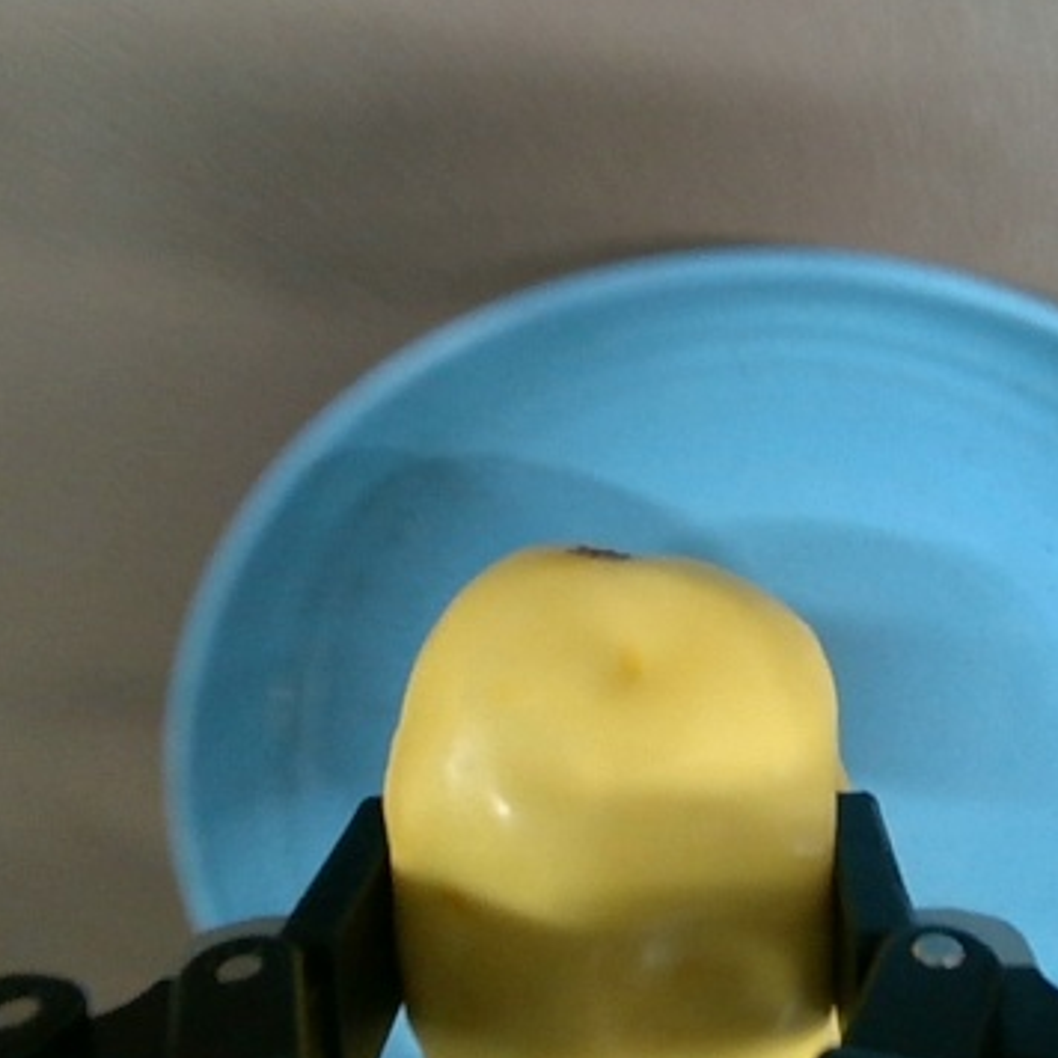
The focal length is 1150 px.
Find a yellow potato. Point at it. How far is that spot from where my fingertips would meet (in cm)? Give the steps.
Where the fingertips would meet: at (621, 857), depth: about 16.4 cm
Yellow potato: at (613, 777), depth: about 13.5 cm
Ahead = object depth - fingertip depth = 13.5 - 16.4 = -2.9 cm
Right of the fingertips: about 0.1 cm
Down from the fingertips: about -2.0 cm
Total distance = sqrt(ahead^2 + right^2 + down^2) = sqrt((-2.9)^2 + 0.1^2 + (-2.0)^2) = 3.5 cm
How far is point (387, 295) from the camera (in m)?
0.187
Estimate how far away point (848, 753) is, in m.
0.192
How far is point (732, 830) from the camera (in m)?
0.136
